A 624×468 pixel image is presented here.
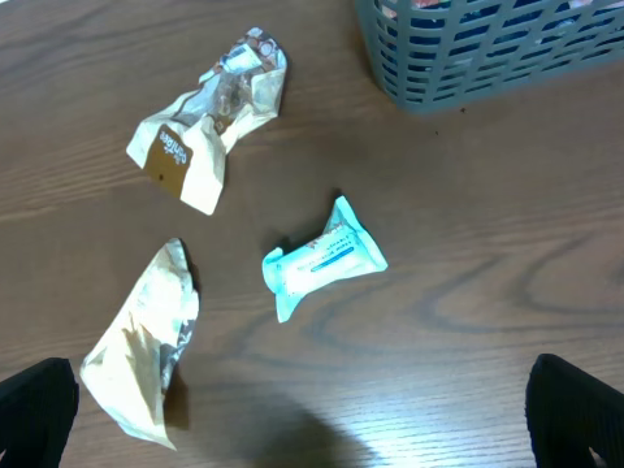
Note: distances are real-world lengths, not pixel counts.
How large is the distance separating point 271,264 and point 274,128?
173 mm

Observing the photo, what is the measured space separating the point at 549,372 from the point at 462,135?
42.3 cm

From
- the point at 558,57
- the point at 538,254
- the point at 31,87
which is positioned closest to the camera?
the point at 558,57

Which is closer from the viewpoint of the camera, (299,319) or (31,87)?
(299,319)

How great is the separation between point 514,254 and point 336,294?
7.21 inches

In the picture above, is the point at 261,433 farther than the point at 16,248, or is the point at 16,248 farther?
the point at 16,248

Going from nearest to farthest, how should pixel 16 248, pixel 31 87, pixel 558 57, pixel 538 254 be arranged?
pixel 558 57 → pixel 538 254 → pixel 16 248 → pixel 31 87

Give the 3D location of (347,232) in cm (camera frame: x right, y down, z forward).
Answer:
(3.4, -0.2, 42.4)

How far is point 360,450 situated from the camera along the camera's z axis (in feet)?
1.39

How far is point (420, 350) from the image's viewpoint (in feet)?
1.43

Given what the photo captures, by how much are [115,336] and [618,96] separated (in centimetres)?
57.6

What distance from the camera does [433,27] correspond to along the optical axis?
30.0 cm

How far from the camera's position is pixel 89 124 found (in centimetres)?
53.2

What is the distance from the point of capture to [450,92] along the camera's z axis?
1.405 feet

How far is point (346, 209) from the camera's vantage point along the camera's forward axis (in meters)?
0.44

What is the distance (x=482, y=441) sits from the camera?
0.41 m

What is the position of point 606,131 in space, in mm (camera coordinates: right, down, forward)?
(299, -104, 456)

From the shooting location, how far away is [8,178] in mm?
532

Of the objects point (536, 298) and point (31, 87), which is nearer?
point (536, 298)

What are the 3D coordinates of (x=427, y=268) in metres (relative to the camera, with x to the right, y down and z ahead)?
(0.118, 0.036, 0.449)

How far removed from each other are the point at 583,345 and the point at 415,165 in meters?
0.23

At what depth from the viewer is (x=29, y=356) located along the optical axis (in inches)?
18.96

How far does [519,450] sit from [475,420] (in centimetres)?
4.4
